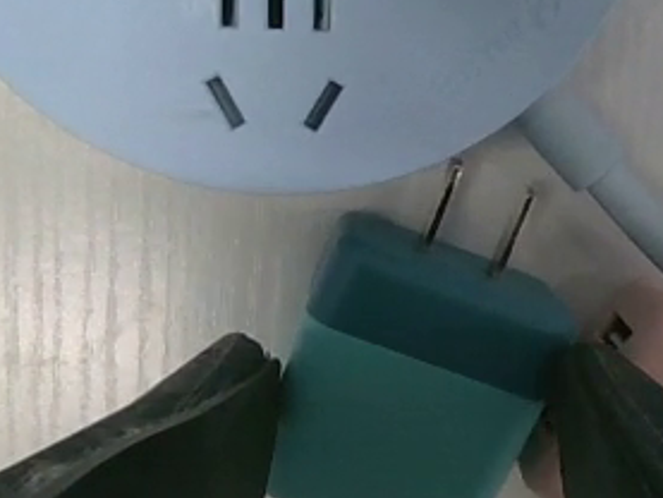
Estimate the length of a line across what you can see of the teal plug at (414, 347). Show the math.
True span ≈ 3.8 cm
Endpoints: (310, 313), (544, 391)
Apparent span = √((544 − 310)² + (391 − 313)²) = 247 px
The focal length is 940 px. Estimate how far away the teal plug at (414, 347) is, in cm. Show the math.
Depth = focal length × true span / apparent span = 940 × 3.8 / 247 = 14.5 cm
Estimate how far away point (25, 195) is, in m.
0.162
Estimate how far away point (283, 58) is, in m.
0.132
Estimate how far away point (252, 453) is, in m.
0.133
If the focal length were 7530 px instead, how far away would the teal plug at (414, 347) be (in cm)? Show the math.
Depth = focal length × true span / apparent span = 7530 × 3.8 / 247 = 115.8 cm
